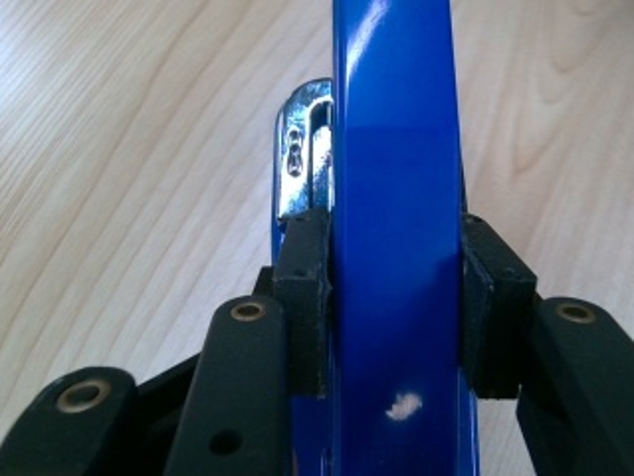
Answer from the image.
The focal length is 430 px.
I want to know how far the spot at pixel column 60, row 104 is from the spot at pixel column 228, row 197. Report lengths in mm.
About 67 mm
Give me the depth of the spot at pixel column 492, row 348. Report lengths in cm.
About 7 cm
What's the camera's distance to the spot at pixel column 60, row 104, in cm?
About 15 cm
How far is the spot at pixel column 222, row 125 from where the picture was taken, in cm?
About 14 cm
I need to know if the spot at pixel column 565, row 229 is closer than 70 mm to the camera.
No
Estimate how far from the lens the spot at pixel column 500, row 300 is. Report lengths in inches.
About 3 in
